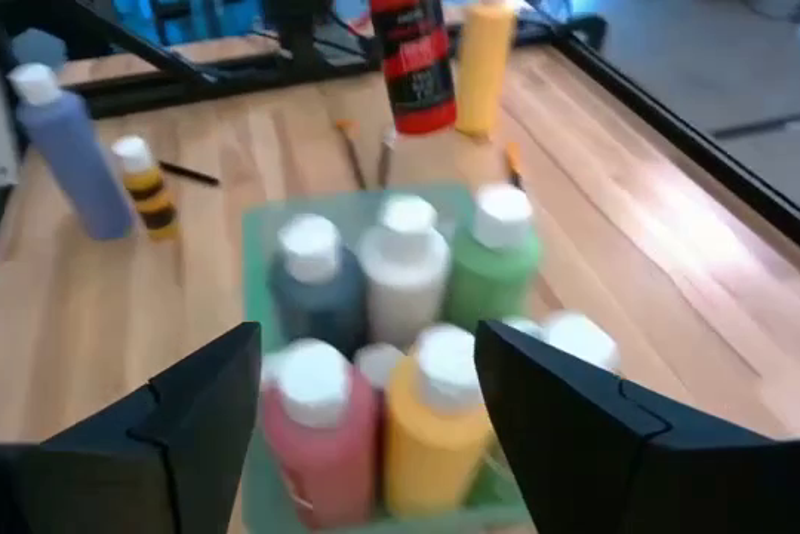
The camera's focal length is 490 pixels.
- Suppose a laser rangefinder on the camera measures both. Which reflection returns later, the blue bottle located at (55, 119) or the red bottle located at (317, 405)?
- the blue bottle
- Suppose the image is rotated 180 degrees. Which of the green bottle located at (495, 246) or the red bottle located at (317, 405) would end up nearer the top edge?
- the red bottle
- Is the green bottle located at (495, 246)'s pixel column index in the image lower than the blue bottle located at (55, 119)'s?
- no
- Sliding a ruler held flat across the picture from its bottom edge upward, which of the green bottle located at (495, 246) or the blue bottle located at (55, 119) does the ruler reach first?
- the green bottle
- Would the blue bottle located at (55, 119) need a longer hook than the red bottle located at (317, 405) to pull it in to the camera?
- yes
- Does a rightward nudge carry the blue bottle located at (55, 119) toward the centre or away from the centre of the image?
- toward the centre
